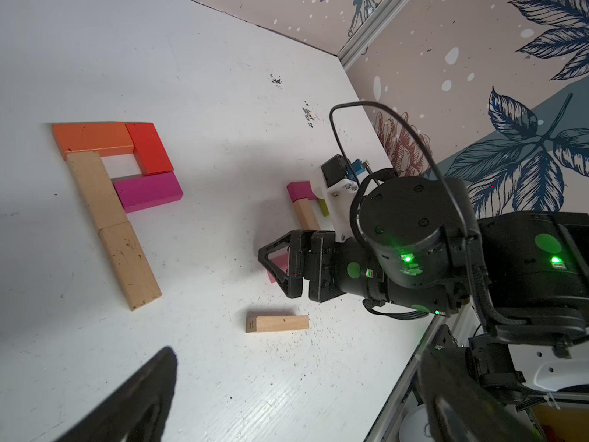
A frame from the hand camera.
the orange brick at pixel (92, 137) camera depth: 24.8 cm
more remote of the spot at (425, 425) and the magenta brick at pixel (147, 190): the spot at (425, 425)
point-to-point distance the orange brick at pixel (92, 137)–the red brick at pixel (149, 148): 4.9 cm
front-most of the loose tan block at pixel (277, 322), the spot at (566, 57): the loose tan block at pixel (277, 322)
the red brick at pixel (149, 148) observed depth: 27.9 cm
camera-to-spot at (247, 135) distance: 40.3 cm
